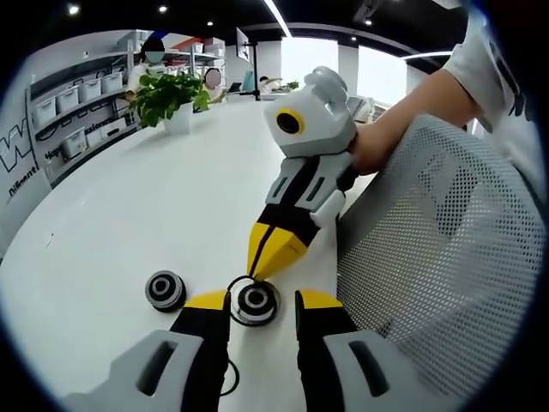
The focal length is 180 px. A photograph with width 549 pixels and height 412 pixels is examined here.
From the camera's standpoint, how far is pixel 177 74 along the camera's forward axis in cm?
55.2

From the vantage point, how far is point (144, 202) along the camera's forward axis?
28.1 cm

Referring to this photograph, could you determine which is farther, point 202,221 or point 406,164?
point 202,221

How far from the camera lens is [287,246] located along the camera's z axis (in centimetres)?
13.3

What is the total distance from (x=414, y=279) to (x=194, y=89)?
0.835 m

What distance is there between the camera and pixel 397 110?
166 millimetres

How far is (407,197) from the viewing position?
15.5 centimetres

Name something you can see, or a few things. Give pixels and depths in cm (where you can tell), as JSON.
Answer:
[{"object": "black ring", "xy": [233, 284]}, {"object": "wheel", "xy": [256, 302], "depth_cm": 13.8}, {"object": "mesh chair", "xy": [429, 258]}]

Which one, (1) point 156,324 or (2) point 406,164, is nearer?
(1) point 156,324

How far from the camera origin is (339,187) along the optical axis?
14.3 cm

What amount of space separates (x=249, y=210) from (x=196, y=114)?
3.870 ft

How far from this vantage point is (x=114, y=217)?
24.6 cm

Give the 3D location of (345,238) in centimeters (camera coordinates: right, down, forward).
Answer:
(10.2, 4.0, 23.2)

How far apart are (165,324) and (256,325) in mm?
90

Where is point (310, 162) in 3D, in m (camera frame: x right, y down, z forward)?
(0.041, -0.047, 0.178)

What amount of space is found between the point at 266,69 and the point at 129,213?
18.807 feet

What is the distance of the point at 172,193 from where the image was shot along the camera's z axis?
11.77 inches

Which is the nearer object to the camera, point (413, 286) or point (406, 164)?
point (413, 286)
